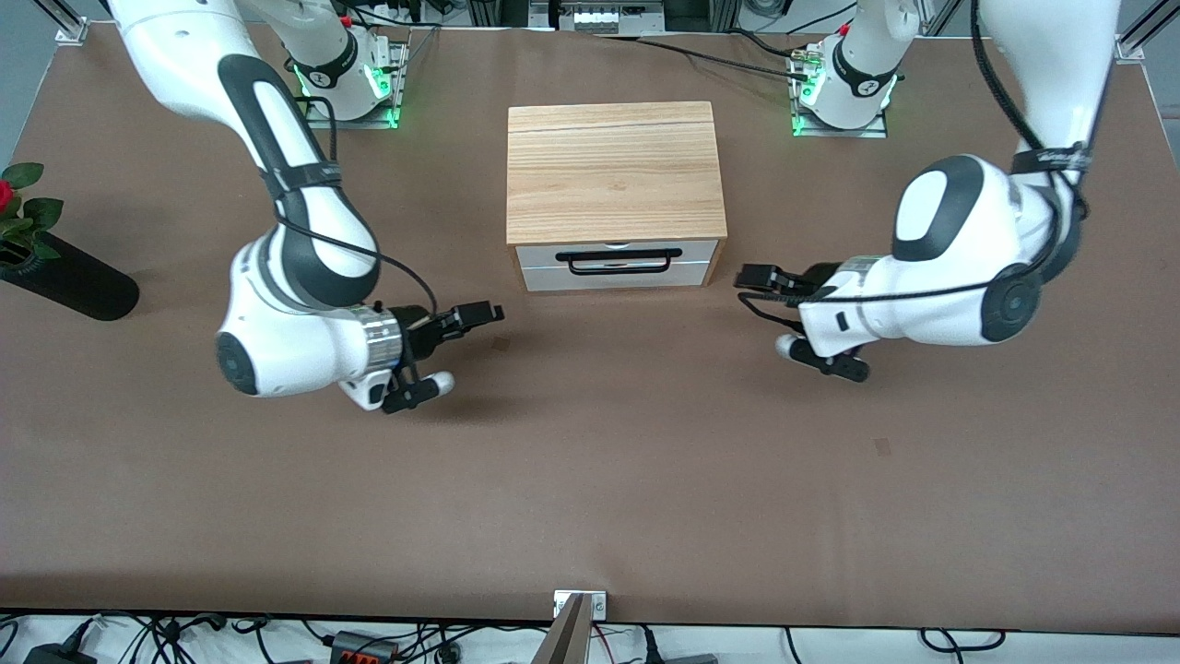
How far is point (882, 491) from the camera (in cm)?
102.2
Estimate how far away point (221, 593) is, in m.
0.969
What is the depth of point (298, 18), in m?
1.040
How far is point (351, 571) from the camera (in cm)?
98.3
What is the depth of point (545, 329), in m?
1.123
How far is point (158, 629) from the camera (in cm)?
96.3
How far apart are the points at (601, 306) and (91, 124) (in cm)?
114.8
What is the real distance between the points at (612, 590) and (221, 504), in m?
0.675
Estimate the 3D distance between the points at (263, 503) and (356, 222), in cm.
65.3
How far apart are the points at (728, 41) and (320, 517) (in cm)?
126.9
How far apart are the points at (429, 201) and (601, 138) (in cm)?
40.7
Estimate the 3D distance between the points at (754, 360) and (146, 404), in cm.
109.9
